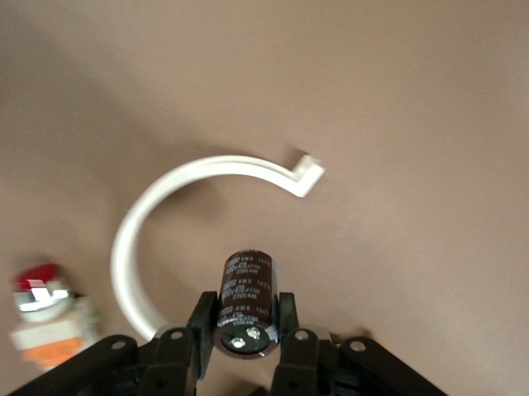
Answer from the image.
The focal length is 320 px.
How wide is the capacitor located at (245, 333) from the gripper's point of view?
Looks like 0.03 m.
